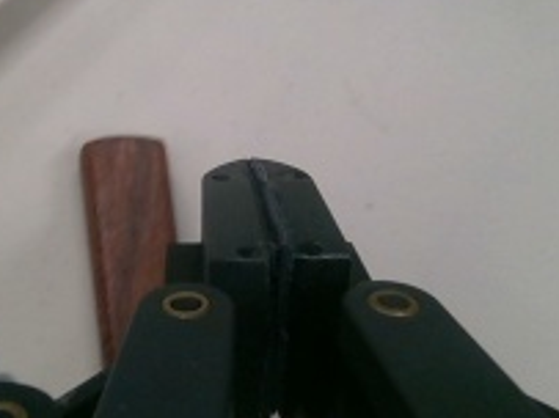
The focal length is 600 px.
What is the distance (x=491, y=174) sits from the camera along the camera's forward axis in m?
0.151

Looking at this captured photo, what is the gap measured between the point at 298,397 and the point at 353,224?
0.188 feet

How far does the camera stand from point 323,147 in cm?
13.7

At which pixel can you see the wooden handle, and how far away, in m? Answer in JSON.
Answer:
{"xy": [125, 235], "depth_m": 0.109}

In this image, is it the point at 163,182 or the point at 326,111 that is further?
the point at 326,111

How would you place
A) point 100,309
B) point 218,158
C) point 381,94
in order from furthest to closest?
point 381,94 > point 218,158 > point 100,309

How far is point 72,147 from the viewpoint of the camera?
0.376 ft

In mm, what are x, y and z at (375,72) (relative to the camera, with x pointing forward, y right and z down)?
(149, 23, -33)

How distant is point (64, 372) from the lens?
101mm

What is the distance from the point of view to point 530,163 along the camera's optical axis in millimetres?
157

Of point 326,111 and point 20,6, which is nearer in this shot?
point 20,6

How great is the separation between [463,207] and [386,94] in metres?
0.032

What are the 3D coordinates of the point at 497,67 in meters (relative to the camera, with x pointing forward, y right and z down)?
(0.165, 0.055, -0.037)

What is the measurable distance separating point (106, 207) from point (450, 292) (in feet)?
0.248

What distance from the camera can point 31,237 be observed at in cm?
10.6

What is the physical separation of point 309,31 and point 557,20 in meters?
0.078

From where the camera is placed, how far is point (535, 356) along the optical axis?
5.41 inches

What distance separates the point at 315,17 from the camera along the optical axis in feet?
0.488
